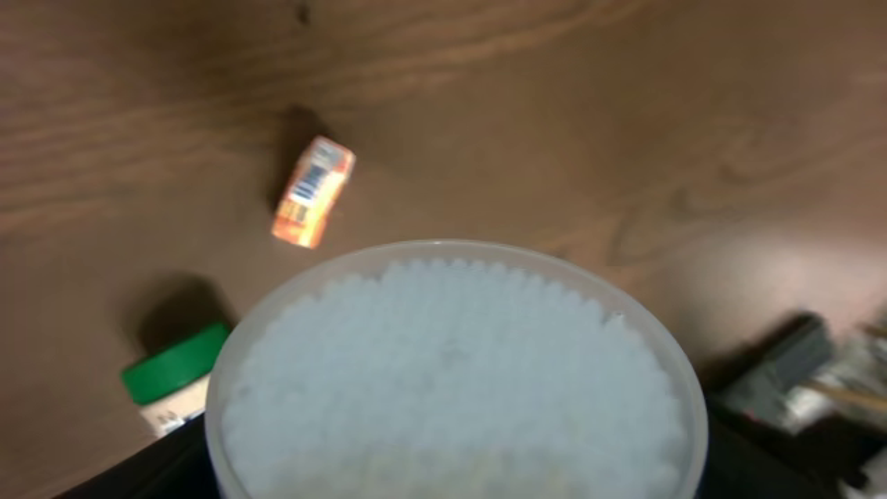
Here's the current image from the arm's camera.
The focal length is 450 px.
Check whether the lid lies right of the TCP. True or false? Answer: false
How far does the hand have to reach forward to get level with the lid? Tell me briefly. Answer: Estimated 14.0 cm.
